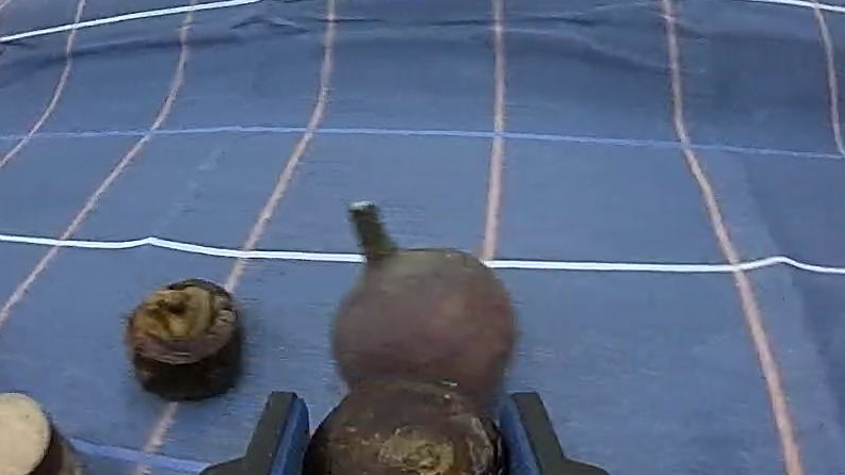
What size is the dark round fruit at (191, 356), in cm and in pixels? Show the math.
True span ~ 3.5 cm
Edge pixels: (169, 286), (204, 398)
Span in pixels = sqrt((204 - 169)**2 + (398 - 286)**2) = 117 px
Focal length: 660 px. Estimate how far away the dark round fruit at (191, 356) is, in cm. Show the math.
Distance = focal length * true span / span in pixels = 660 * 3.5 / 117 = 19.7 cm
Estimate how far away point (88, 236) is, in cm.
25.6
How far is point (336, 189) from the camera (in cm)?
27.0
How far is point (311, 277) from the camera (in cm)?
22.8
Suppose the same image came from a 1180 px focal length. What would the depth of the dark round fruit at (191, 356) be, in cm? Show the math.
Distance = focal length * true span / span in pixels = 1180 * 3.5 / 117 = 35.3 cm
